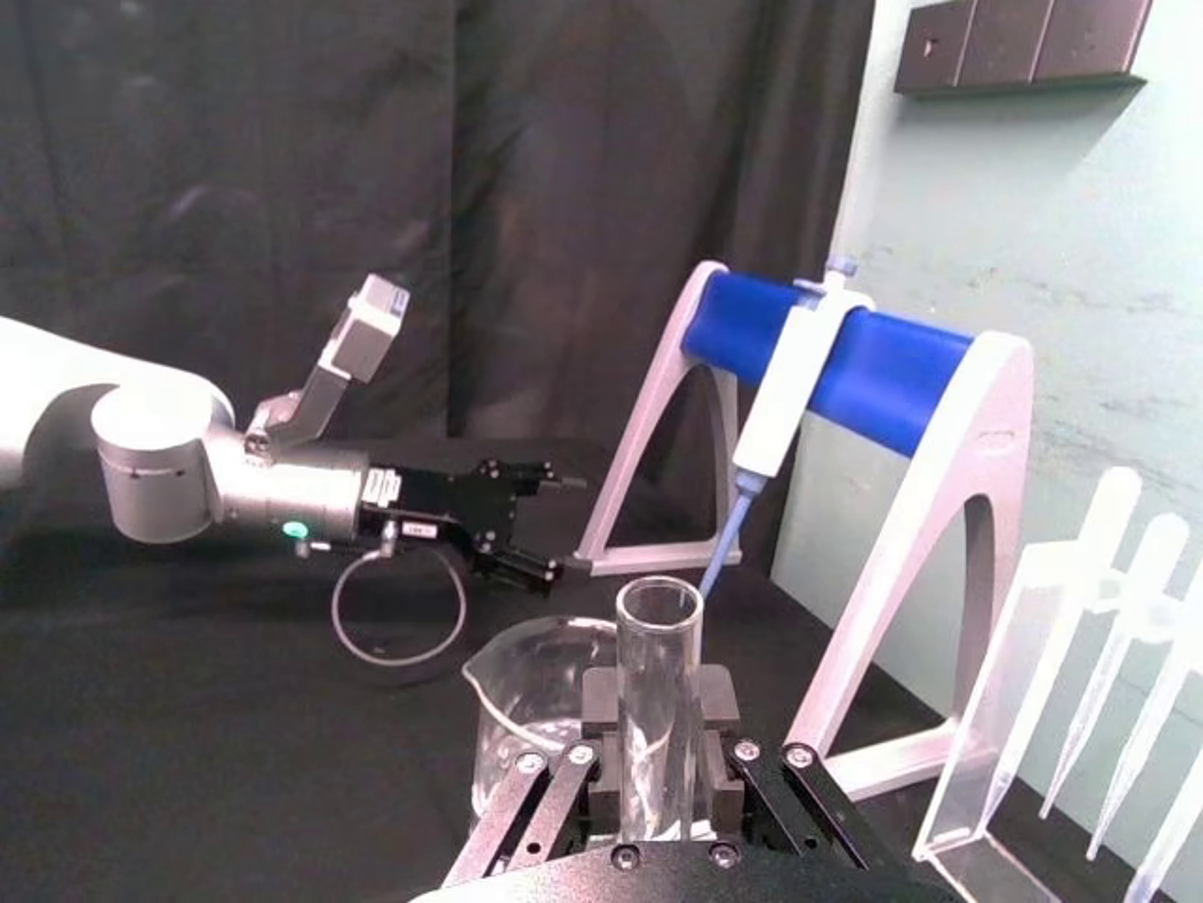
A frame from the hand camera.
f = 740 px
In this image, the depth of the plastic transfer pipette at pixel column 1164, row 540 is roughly 11.9 inches.
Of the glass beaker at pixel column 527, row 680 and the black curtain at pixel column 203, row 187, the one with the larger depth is the black curtain.
